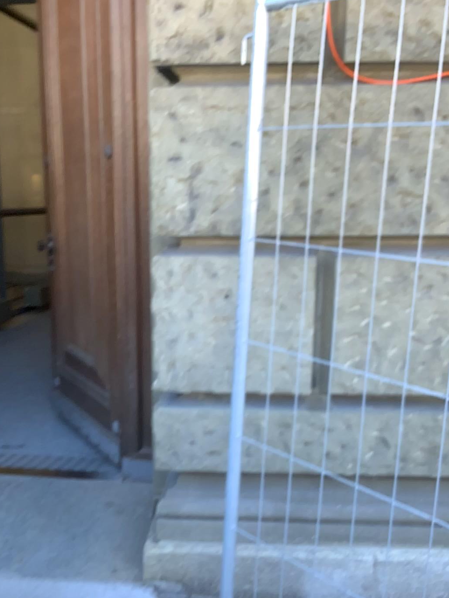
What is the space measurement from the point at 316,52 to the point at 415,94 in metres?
0.32

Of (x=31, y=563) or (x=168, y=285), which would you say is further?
(x=31, y=563)

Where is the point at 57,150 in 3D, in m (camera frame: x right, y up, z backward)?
(-0.89, 0.79, -3.78)

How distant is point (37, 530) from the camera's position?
8.84 feet

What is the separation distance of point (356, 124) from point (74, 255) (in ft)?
6.77

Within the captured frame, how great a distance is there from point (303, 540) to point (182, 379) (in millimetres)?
687

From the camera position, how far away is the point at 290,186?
2.20 m

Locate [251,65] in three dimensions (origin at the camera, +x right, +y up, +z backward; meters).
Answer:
(0.07, 0.61, -1.89)

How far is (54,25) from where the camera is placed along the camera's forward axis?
3709 mm

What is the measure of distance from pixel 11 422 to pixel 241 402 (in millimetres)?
2320

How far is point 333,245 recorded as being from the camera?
7.25 ft

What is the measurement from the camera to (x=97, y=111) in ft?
10.4

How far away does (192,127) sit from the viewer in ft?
7.13

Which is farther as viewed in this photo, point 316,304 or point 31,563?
point 31,563

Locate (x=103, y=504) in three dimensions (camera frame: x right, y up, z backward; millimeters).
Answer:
(-505, -859, -2905)

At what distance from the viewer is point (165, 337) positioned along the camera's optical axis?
2.28 metres

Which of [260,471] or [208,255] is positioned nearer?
[208,255]

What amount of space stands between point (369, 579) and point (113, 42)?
228cm

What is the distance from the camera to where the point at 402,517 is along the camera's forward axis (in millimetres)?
2358

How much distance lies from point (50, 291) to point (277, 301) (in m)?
2.08

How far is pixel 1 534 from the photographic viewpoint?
267 centimetres
